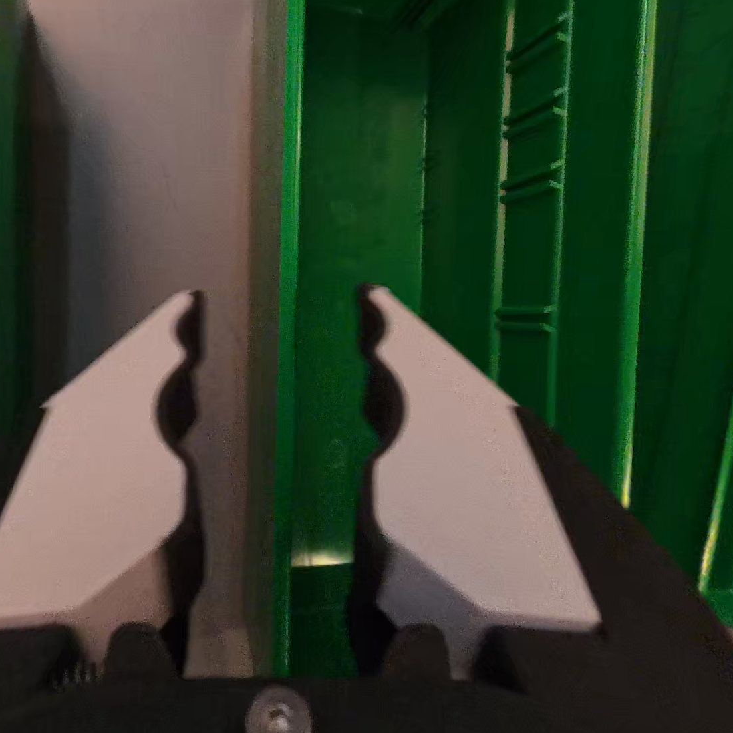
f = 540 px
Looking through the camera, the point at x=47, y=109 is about 18.4 centimetres away.
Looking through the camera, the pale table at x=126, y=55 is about 19.4 centimetres away.
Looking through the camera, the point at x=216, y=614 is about 22.8 centimetres away.
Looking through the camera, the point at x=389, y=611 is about 7.8 centimetres away.
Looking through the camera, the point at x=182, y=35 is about 20.2 centimetres away.
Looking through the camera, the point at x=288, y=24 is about 11.9 centimetres away.
